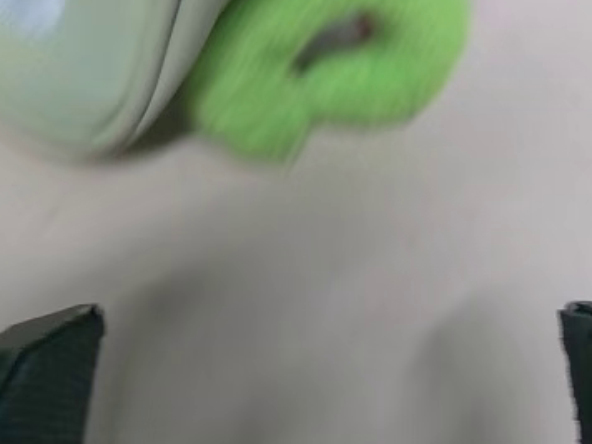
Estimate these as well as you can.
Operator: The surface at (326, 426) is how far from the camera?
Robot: about 4.7 in
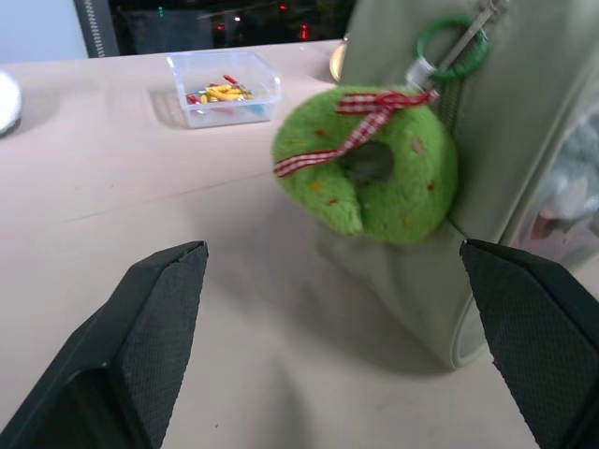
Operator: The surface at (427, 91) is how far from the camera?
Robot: about 5.0 in
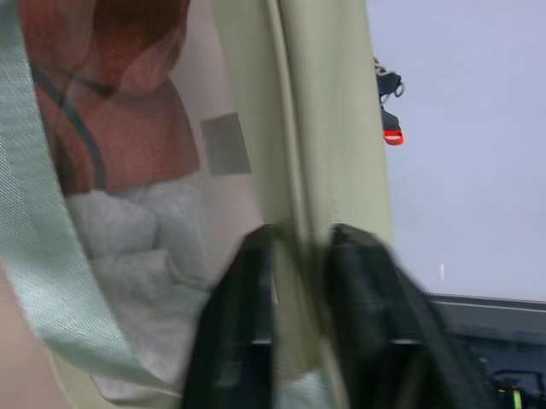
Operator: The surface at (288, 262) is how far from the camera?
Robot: about 3.5 in
